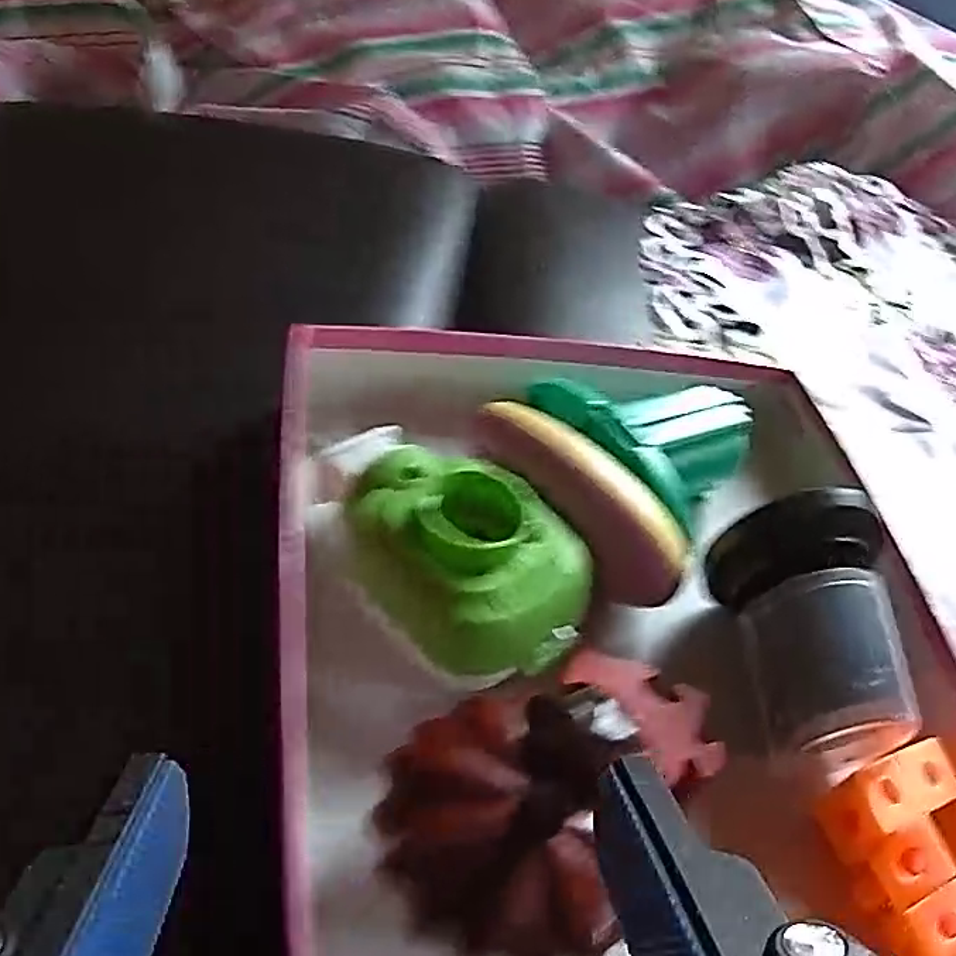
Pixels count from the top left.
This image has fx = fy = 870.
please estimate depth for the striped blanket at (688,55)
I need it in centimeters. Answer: 59
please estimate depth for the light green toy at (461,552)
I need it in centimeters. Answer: 20
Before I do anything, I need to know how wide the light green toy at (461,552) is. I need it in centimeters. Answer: 5
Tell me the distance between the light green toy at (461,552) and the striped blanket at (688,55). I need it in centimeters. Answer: 60
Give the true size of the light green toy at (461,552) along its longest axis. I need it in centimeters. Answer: 7
